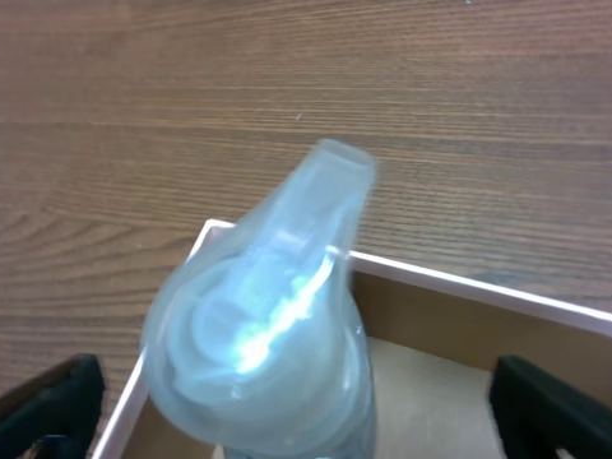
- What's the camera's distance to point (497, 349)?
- It's 18 cm away.
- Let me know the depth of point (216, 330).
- 7 cm.
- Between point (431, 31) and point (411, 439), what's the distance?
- Close to 30 cm.
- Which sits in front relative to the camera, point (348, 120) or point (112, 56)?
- It's point (348, 120).
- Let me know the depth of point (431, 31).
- The camera is 34 cm from point (431, 31).
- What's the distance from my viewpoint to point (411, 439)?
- Roughly 20 cm from the viewpoint.
